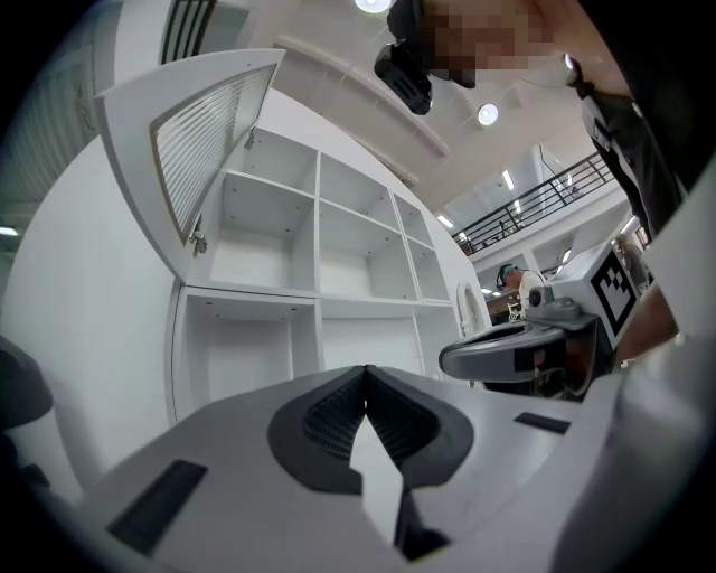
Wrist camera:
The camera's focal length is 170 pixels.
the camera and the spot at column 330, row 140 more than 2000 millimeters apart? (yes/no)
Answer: No
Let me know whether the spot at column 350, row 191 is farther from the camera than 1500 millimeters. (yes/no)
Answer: No
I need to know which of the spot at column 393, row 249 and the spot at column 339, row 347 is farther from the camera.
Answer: The spot at column 393, row 249
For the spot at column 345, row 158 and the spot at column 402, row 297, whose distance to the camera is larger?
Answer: The spot at column 345, row 158
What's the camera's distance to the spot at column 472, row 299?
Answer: 1708 millimeters
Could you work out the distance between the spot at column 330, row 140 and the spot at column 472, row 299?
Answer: 2153 millimeters
